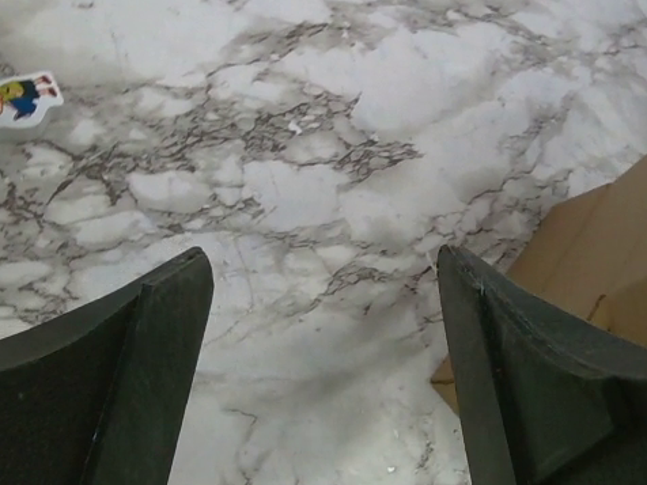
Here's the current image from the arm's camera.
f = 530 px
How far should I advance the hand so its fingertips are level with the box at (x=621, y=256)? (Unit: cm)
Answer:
about 4.0 centimeters
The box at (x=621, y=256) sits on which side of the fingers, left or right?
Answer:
right
